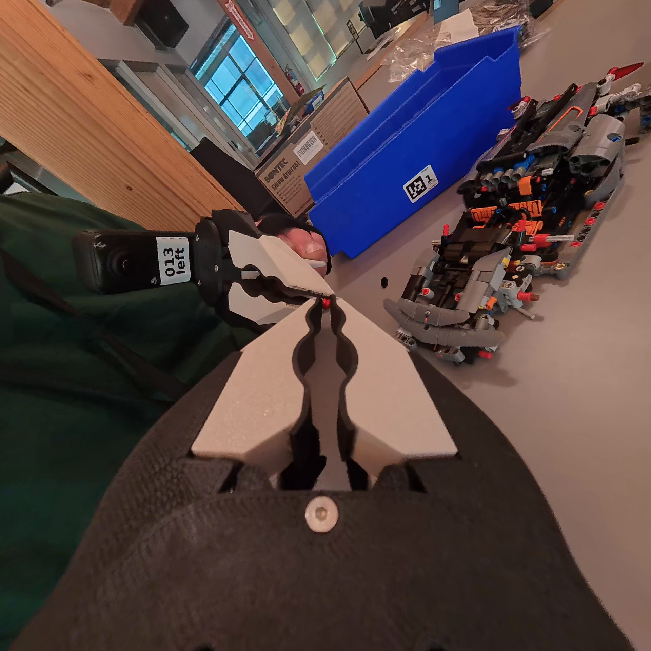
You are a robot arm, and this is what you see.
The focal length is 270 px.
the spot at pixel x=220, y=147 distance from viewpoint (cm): 447.5
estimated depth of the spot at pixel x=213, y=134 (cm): 435.8
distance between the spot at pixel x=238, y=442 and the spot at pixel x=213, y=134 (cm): 557.0
